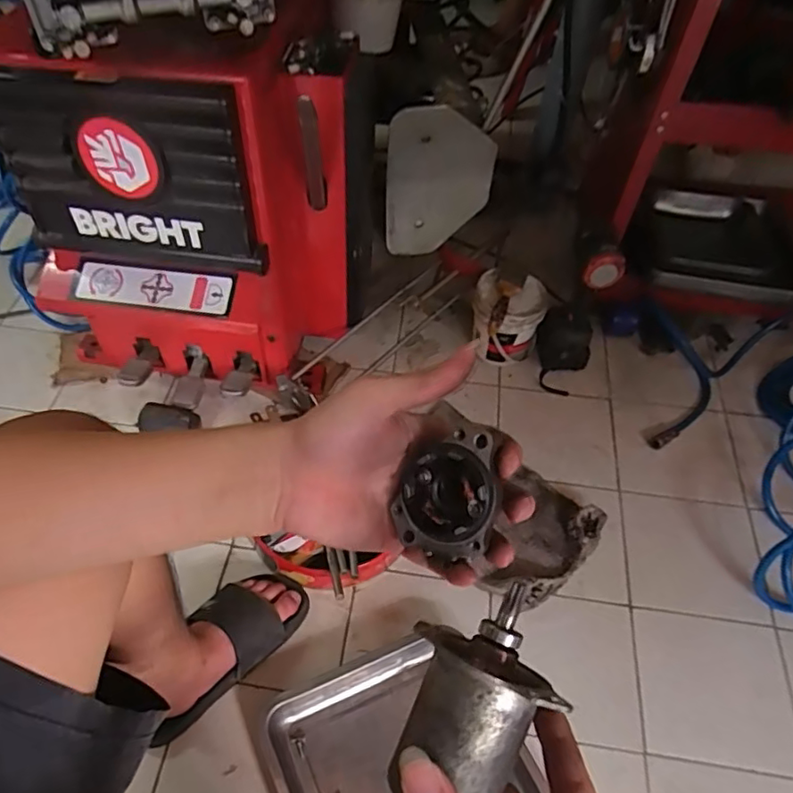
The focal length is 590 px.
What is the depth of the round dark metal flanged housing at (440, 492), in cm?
33.0
